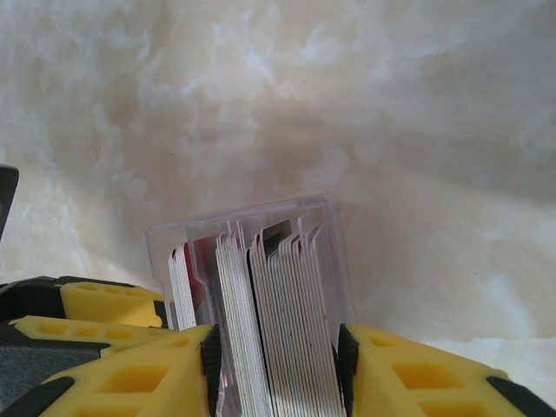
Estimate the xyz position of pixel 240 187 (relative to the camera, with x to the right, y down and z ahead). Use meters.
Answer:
(-0.021, -0.014, 0.186)

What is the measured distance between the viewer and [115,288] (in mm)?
184

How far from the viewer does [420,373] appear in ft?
0.231

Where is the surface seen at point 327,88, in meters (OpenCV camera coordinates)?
(0.023, -0.057, 0.157)

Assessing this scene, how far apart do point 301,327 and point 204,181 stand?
0.119 m

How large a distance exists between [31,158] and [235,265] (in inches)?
10.80

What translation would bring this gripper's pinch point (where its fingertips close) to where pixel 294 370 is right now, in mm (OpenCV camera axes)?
(5, 13, 11)

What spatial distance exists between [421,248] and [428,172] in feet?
0.104

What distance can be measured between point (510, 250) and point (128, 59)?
237mm

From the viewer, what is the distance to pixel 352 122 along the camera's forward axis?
0.153 m

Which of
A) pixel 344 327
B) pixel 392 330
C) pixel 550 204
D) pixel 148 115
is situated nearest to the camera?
pixel 344 327

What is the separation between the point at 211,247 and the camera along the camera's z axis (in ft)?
0.425

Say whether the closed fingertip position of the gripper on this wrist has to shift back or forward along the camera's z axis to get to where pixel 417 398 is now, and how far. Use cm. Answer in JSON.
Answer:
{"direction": "back", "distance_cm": 3.6}

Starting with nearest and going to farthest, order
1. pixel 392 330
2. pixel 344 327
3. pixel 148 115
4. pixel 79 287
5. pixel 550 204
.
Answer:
pixel 344 327
pixel 550 204
pixel 392 330
pixel 79 287
pixel 148 115

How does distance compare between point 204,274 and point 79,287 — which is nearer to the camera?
point 204,274

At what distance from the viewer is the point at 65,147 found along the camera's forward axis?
10.42 inches

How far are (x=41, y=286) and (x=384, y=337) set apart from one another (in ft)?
0.535

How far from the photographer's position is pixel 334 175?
0.159 m

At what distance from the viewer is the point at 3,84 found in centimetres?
30.5

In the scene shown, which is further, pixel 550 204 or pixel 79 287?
pixel 79 287

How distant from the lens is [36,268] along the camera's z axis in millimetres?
304

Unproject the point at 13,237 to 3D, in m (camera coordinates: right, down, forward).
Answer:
(-0.251, 0.024, 0.320)

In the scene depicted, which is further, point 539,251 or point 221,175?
point 221,175

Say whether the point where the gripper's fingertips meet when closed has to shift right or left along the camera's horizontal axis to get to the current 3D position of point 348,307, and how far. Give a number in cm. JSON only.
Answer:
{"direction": "right", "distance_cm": 3.3}

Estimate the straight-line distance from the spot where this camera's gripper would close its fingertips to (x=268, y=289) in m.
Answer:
0.018

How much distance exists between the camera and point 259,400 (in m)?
0.111

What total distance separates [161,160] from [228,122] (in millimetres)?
57
